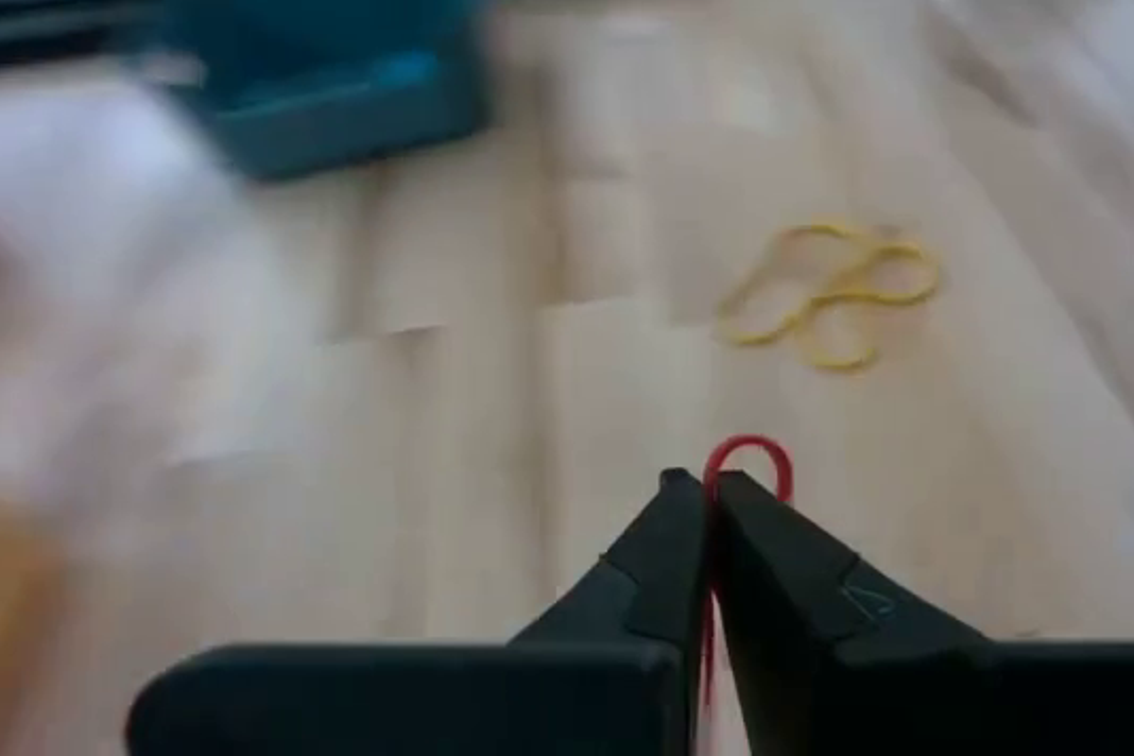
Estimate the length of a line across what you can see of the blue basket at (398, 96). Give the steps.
Real span ≈ 13.4 cm
Edges: (160, 84), (487, 84)
Apparent span = 487 - 160 = 327 px
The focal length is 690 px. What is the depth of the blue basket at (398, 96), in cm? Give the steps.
Depth = focal length × real span / apparent span = 690 × 13.4 / 327 = 28.3 cm
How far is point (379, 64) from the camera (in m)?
0.37
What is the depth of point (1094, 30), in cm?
33.7
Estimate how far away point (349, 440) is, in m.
0.23
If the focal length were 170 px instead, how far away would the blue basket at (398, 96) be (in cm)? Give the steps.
Depth = focal length × real span / apparent span = 170 × 13.4 / 327 = 7.0 cm
